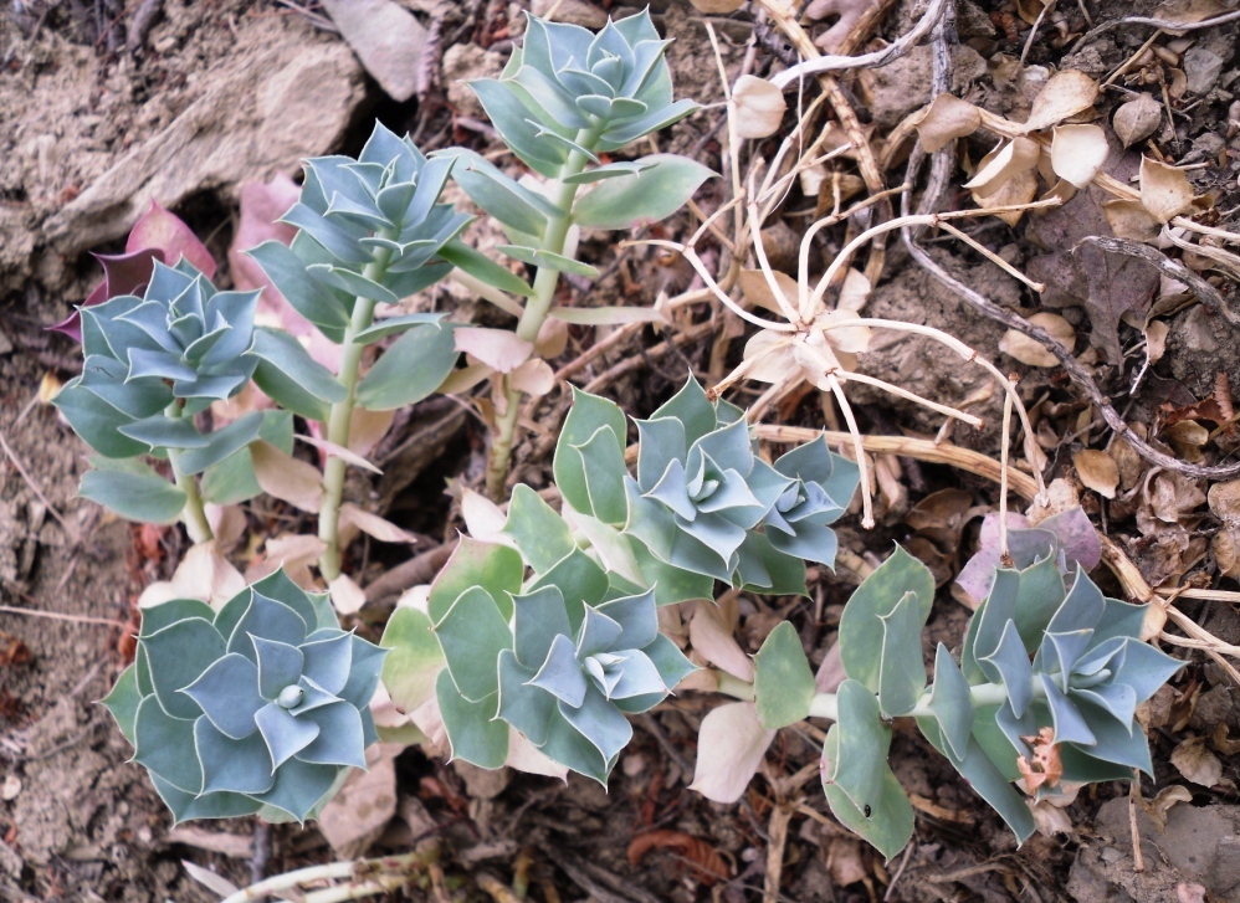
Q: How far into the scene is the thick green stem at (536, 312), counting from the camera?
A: It's 25.9 centimeters away.
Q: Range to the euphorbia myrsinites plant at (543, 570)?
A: Looks like 22.0 centimeters.
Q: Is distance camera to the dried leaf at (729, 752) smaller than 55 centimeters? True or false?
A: True.
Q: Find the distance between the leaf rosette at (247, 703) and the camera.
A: About 20.0 centimeters from the camera.
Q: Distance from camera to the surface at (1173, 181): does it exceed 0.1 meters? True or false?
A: True.
